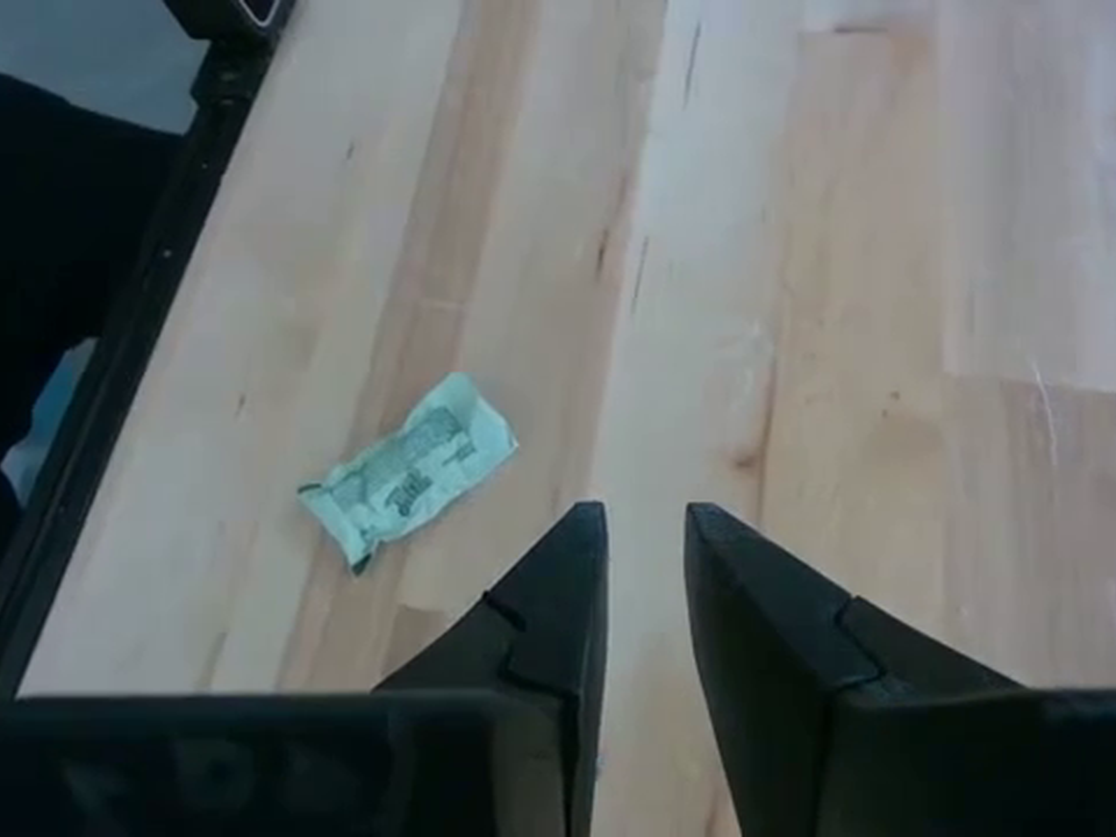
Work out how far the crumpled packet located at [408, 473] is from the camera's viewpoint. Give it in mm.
around 198 millimetres
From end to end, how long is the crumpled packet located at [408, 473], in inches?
around 2.1 inches
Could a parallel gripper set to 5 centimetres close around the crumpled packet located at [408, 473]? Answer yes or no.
yes
